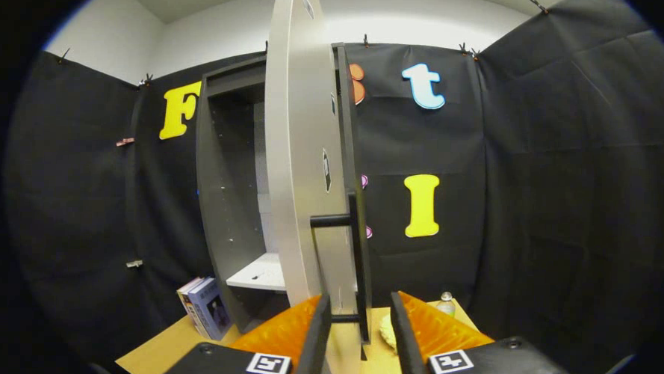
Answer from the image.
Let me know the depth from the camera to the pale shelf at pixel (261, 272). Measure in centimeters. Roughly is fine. 63
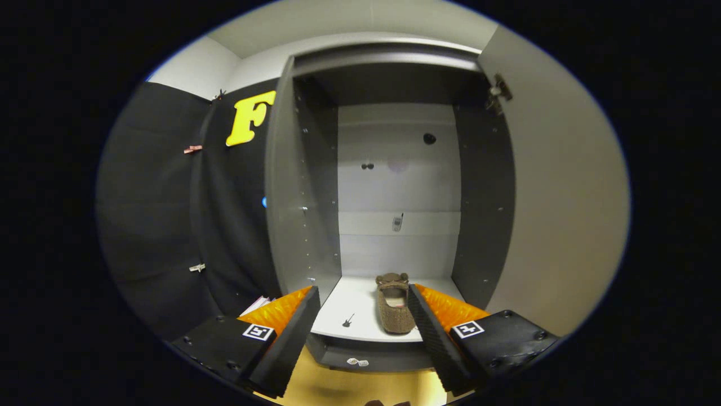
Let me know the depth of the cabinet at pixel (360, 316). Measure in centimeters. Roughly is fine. 32
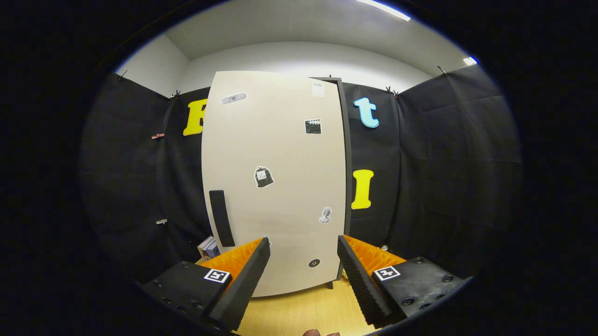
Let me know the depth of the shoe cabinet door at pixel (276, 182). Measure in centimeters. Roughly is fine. 32
